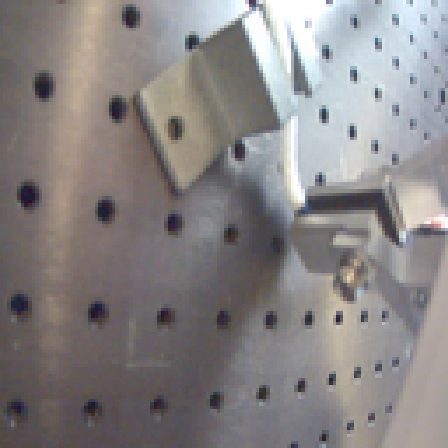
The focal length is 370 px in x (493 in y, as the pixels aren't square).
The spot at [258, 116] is 19 millimeters above the work surface.
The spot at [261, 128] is 19 millimeters above the work surface.
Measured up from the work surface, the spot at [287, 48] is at 27 millimeters.
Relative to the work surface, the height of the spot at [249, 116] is 15 millimeters.
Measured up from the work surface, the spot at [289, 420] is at 0 millimeters.
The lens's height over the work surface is 111 millimeters.
